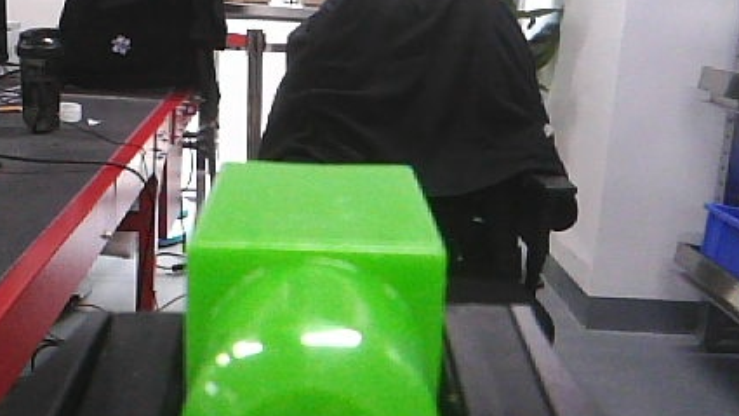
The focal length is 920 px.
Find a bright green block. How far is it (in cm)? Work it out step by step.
Pixel: (317, 261)
Endpoints: (188, 367), (437, 375)
Span in pixels = sqrt((437 - 188)^2 + (375 - 367)^2) = 249 px
True span ≈ 2.4 cm
Distance from the camera = focal length * true span / span in pixels = 920 * 2.4 / 249 = 8.9 cm
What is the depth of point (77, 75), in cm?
220.4
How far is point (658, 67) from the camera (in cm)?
249.1
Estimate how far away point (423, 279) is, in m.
0.097
